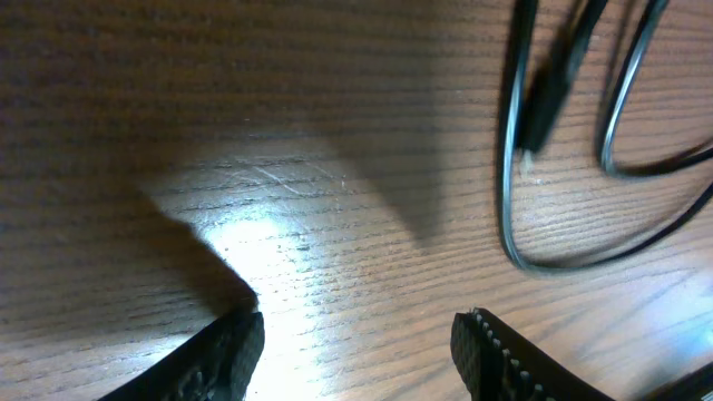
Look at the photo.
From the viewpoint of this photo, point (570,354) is 8.4 in away.
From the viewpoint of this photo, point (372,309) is 4.5 in away.
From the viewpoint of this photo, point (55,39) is 2.1 in away.
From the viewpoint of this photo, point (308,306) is 4.1 in away.
